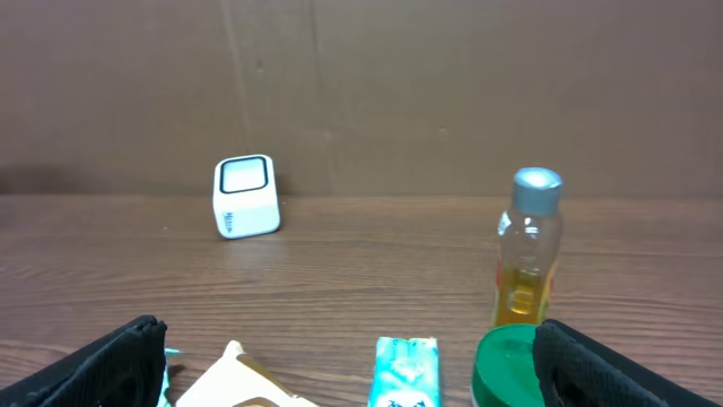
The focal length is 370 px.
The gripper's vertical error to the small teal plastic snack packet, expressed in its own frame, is 6.5 inches down.
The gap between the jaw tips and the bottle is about 8.0 inches.
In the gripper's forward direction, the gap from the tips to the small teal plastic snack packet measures 4.7 inches.
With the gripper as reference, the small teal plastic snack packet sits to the right.
